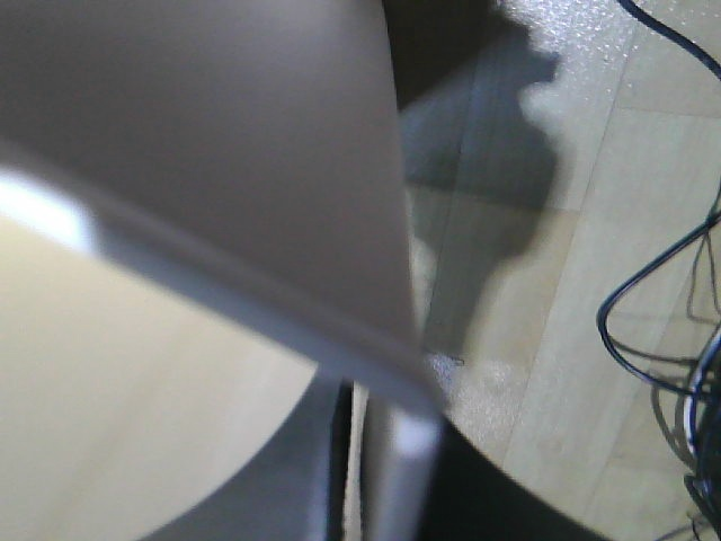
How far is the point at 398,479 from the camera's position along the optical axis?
74mm

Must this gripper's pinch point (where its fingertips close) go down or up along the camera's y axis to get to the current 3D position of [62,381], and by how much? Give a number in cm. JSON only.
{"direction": "down", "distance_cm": 3.0}

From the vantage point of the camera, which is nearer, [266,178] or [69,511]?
[266,178]

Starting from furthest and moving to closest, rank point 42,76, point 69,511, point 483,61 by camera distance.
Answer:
point 483,61 → point 69,511 → point 42,76

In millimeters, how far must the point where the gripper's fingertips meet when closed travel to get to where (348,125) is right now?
71

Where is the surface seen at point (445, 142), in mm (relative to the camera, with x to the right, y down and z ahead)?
(75, -103, 523)

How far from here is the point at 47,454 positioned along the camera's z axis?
24.8 cm

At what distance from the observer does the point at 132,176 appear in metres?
0.081

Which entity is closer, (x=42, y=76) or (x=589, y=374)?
(x=42, y=76)

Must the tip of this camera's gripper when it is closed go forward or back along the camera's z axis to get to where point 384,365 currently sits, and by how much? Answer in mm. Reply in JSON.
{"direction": "back", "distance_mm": 39}

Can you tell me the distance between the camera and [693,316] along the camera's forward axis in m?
0.569

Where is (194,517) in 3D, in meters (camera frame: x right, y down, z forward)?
(-0.019, 0.029, 0.061)

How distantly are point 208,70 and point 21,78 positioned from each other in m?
0.047

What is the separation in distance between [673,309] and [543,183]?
189mm

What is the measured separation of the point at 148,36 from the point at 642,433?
26.15 inches

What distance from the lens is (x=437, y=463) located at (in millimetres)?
78

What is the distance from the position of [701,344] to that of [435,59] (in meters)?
0.396

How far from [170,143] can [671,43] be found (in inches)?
19.94

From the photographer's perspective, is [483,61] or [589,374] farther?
[589,374]

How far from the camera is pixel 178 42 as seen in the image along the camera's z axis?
0.138 meters

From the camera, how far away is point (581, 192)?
532 millimetres

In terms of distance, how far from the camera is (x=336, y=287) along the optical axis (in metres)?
0.082

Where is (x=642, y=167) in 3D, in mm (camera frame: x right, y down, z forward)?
(257, -80, 523)

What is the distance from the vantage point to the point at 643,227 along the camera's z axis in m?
0.545

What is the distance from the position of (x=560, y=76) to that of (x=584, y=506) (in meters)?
0.510

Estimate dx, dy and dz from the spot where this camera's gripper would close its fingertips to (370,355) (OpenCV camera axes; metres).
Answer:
(0.001, -0.015, -0.040)

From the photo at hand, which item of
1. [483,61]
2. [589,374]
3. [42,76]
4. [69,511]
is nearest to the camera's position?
[42,76]
